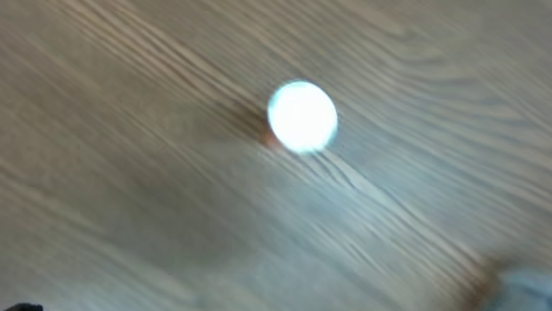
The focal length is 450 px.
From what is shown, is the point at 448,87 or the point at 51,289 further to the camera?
the point at 448,87

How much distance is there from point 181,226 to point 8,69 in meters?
0.188

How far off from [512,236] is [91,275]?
35.4cm

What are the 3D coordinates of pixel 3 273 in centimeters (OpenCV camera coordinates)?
(-22.1, 9.5, 34.7)

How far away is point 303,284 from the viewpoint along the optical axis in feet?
1.208

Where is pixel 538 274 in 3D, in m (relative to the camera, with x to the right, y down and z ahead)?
(0.225, 0.102, 0.386)

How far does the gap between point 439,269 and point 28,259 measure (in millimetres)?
340

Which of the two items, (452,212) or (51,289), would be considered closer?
(51,289)

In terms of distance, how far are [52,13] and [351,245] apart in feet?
1.015

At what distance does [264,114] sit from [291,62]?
0.159ft

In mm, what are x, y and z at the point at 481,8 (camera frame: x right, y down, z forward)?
(173, -124, 388)

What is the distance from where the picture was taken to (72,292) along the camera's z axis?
352 mm

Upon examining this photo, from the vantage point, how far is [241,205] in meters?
0.365

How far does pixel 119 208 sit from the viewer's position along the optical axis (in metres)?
0.357

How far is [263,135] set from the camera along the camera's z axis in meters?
0.369

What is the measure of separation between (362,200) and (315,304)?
0.312 feet

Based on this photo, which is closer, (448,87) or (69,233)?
(69,233)

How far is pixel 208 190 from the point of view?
1.193 feet

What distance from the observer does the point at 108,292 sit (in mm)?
354

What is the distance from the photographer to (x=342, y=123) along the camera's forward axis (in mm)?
375

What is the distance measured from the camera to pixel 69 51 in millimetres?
357
